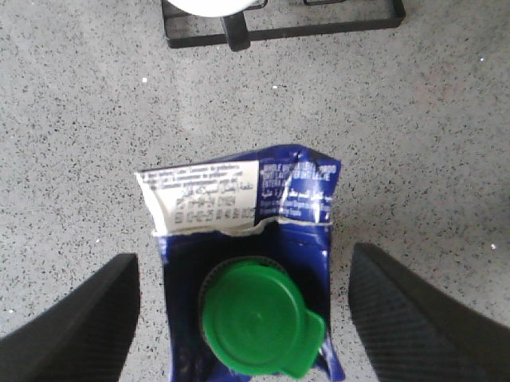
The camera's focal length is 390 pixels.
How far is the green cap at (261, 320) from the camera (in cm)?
11.5
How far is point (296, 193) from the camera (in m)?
0.131
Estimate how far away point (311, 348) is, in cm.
11.6
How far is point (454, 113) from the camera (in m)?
0.369
